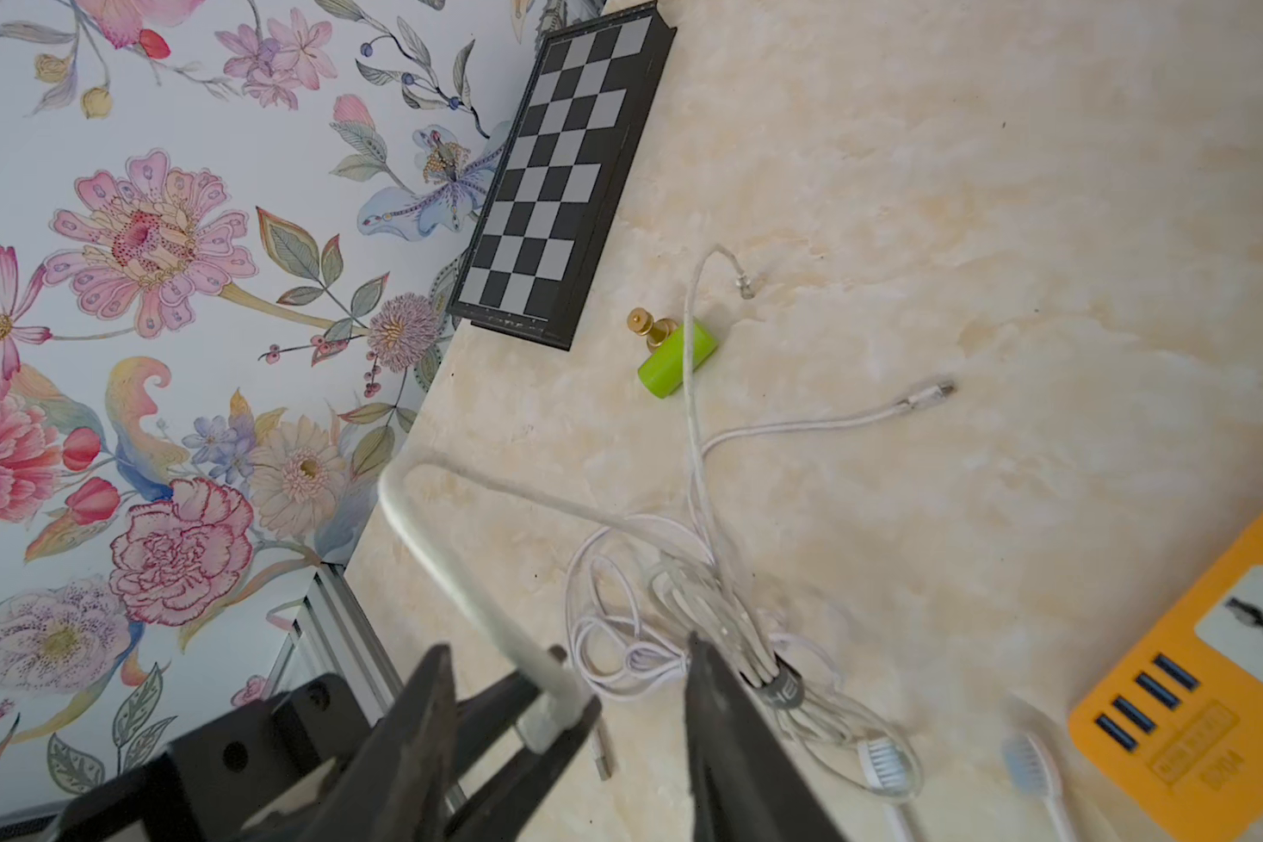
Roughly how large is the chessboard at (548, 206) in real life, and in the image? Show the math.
Physical span: about 31.5 cm
Edges: (507, 332), (613, 13)
Span in pixels = sqrt((613 - 507)^2 + (332 - 13)^2) = 336 px
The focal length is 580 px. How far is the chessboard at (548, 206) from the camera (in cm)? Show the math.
Depth = focal length * physical span / span in pixels = 580 * 31.5 / 336 = 54.4 cm
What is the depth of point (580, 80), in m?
0.582
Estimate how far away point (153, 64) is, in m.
0.474
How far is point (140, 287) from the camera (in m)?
0.512
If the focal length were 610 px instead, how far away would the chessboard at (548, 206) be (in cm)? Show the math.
Depth = focal length * physical span / span in pixels = 610 * 31.5 / 336 = 57.2 cm
